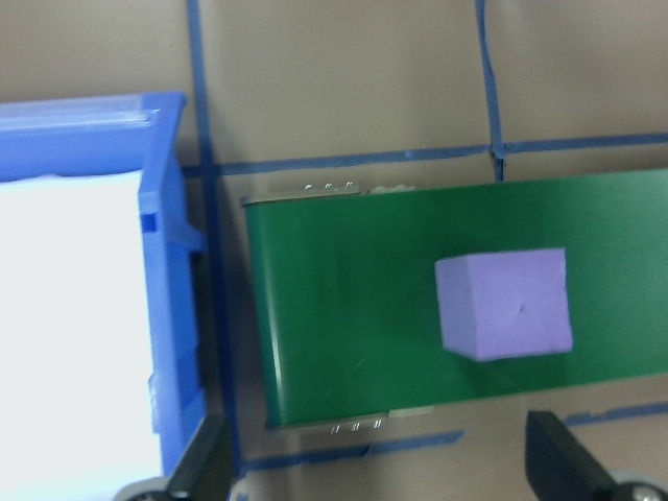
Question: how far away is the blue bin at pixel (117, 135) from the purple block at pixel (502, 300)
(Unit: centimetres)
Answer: Around 27 cm

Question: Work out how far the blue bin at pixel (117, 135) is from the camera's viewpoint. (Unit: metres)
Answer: Around 0.33 m

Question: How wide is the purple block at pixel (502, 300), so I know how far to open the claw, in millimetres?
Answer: Around 77 mm

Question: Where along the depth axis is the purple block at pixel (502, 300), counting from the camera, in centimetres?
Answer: Around 29 cm

